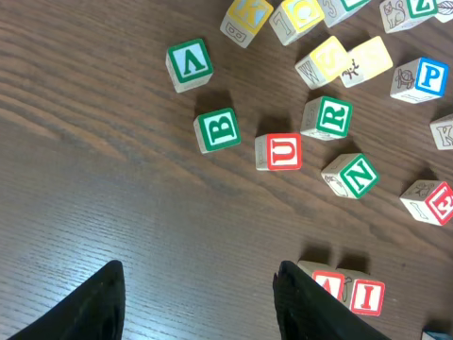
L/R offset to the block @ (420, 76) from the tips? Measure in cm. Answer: 20.0 centimetres right
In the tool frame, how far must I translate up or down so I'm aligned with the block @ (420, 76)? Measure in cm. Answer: 2.8 centimetres up
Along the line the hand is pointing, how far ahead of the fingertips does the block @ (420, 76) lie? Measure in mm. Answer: 210 millimetres
